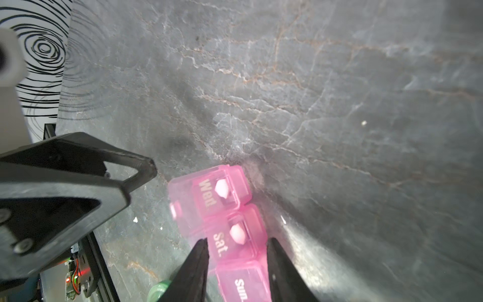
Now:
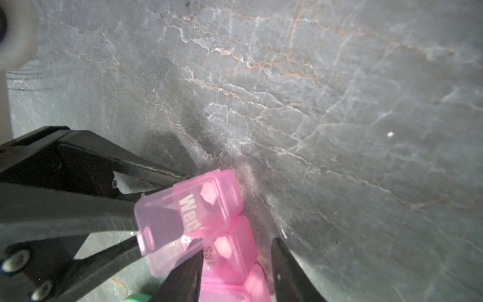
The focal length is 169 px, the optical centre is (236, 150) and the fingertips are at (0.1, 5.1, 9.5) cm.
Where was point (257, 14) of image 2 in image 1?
[249, 39]
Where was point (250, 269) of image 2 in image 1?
[260, 249]
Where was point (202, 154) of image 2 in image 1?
[213, 155]
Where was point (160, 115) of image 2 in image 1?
[180, 127]
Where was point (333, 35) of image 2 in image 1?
[308, 47]
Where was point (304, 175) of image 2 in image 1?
[295, 166]
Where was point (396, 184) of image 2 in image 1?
[374, 167]
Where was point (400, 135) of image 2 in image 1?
[372, 123]
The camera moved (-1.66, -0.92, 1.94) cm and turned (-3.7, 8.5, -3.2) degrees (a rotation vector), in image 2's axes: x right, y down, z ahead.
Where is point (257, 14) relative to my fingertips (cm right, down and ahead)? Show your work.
In image 1: (249, 39)
Lens distortion: small
Without the rotation = (249, 39) rotated by (3.7, -8.5, 3.2) degrees = (231, 23)
Disparity in x = 231 - 257 = -26 px
Pixels from centre = 231 - 236 = -5 px
Depth = (focal length × move right - pixels from centre × move ahead) / disparity = (169 × (-1.66) - (-5) × 1.94) / (-26) = (-280.54 - (-9.7)) / (-26) = -270.84 / (-26) = 10.4 cm
Right of the camera ≈ 1.3 cm
Down from the camera ≈ -7.8 cm
Offset = (right, down, depth) - fingertips = (1.3, -7.8, 10.4) - (0.1, 5.1, 9.5) = (1.2, -12.9, 0.9) cm
Would closing now pinch that exact spot? no
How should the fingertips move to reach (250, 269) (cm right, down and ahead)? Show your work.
In image 1: (260, 249)
Lens distortion: small
Without the rotation = (260, 249) rotated by (3.7, -8.5, 3.2) degrees = (229, 235)
Disparity in y = 235 - 269 = -34 px
Pixels from centre = 235 - 150 = 85 px
Depth = (focal length × move down - pixels from centre × move ahead) / disparity = (169 × (-0.92) - 85 × 1.94) / (-34) = (-155.48 - 164.9) / (-34) = -320.38 / (-34) = 9.4 cm
Right of the camera ≈ 0.8 cm
Down from the camera ≈ 6.2 cm
Offset = (right, down, depth) - fingertips = (0.8, 6.2, 9.4) - (0.1, 5.1, 9.5) = (0.7, 1.1, -0.1) cm
Would closing now pinch that exact spot? yes
